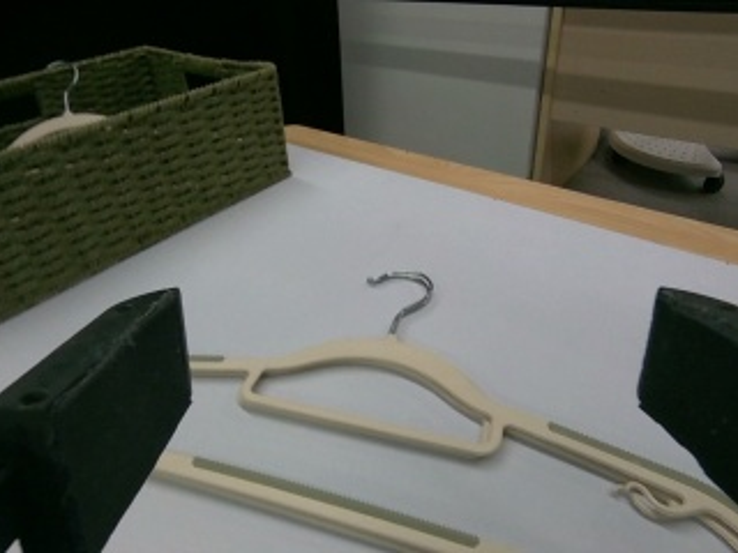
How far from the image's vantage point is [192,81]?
2.016ft

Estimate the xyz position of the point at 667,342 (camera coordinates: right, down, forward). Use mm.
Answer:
(53, 12, 88)

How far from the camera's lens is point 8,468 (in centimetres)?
5.9

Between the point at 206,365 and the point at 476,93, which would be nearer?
the point at 206,365

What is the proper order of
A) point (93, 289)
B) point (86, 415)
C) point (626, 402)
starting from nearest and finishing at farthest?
point (86, 415) → point (626, 402) → point (93, 289)

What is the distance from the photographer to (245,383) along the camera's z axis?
30.9cm

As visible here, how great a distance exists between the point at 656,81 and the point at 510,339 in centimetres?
123.5

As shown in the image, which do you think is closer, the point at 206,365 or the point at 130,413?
the point at 130,413

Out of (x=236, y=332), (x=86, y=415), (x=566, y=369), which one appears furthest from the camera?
(x=236, y=332)

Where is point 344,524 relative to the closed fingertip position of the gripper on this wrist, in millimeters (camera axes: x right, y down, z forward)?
(-20, 108, 121)

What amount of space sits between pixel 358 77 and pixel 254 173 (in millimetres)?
1329

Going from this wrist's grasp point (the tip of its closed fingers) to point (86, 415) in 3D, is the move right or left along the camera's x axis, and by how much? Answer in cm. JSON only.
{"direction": "left", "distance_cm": 4.5}

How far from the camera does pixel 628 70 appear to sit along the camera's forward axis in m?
1.281

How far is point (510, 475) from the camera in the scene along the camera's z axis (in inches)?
9.90

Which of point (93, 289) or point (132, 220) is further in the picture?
point (132, 220)

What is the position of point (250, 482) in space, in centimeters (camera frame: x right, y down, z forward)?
(-6.0, 10.5, 25.3)

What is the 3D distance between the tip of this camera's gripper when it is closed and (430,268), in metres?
0.295

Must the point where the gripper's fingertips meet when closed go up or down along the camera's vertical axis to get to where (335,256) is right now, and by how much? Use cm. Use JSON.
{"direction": "up", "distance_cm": 2.5}

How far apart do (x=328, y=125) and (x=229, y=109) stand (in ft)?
3.403

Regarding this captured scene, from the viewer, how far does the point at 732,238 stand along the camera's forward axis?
438 mm

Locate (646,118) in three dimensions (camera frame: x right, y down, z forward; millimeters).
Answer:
(726, -413, 1304)

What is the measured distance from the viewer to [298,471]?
0.858ft

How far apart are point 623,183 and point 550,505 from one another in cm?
177.0

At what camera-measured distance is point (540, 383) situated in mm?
299

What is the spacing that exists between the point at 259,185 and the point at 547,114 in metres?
1.194

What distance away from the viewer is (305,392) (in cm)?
30.6

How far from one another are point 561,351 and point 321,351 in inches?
6.05
